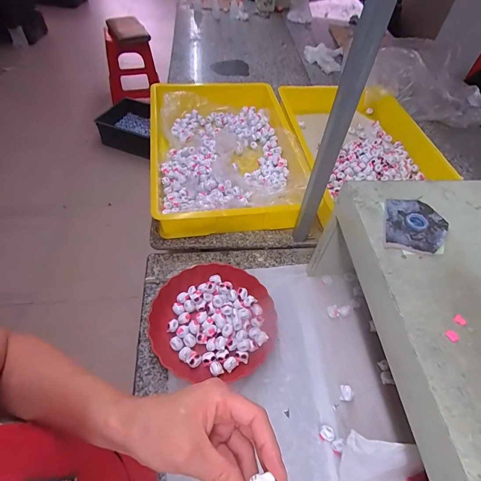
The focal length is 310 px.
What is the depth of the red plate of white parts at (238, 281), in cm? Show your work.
Edges: (147, 321), (276, 321)
Physical size ≈ 26.5 cm
Size in the image = 276 - 147 = 129 px
Depth = focal length × physical size / size in the image = 310 × 26.5 / 129 = 63.7 cm
